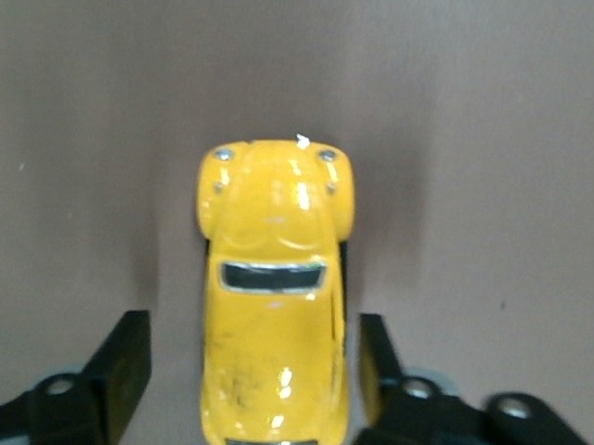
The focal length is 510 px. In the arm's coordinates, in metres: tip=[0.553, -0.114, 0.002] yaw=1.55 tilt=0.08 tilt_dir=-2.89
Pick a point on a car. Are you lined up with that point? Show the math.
Car: pixel (274, 293)
Going straight down, the gripper lands at: (257, 335)
Gap right in the image ≈ 0.007 m
Gap up in the image ≈ 0.023 m
Image right, in the arm's axes = (cos(yaw), sin(yaw)) = (cos(1.55), sin(1.55)) = (0.021, 1.000)
Image up, in the arm's axes = (-sin(yaw), cos(yaw)) = (-1.000, 0.021)
Move = gap right × image right + gap up × image up = 0.007 × (0.021, 1.000) + 0.023 × (-1.000, 0.021) = (-0.023, 0.007) m
New position = tip + move = (0.553, -0.114) + (-0.023, 0.007) = (0.530, -0.107) m
Length of the move = √((-0.023)² + 0.007²) = 0.024 m
Lined up (within 0.02 m)? 0.024 ≥ 0.02, so no
